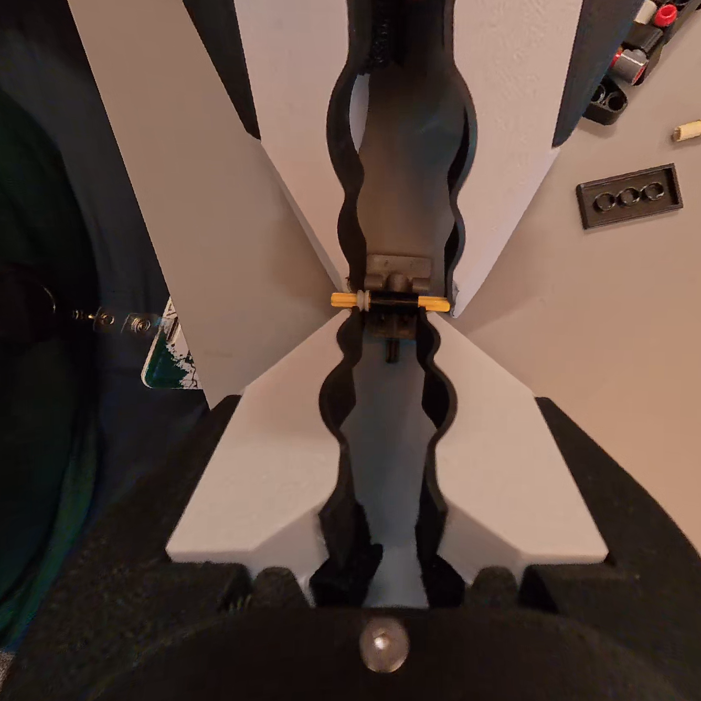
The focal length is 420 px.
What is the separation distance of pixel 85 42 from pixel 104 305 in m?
0.120

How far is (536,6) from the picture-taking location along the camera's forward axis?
79 mm

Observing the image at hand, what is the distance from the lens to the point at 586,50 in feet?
0.268

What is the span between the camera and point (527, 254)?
14.7 centimetres

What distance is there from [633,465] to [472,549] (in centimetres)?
10.6

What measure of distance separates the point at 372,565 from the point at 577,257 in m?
0.134

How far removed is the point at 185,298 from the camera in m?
0.173

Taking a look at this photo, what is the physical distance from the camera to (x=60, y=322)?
0.618 ft

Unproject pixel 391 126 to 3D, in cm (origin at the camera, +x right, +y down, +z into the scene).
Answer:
(1.6, -8.4, 15.8)

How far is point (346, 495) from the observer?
0.074 metres

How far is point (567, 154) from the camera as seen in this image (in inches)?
5.69

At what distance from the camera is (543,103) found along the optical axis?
90 millimetres

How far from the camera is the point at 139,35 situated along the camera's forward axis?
17.9 centimetres

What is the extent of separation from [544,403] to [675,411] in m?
0.085

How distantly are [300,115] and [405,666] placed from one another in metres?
0.110

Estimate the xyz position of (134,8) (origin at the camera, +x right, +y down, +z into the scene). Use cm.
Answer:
(-8.5, -13.8, 18.0)

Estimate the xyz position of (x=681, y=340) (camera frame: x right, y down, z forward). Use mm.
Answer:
(115, -4, 135)

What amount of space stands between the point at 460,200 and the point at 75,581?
0.355 feet
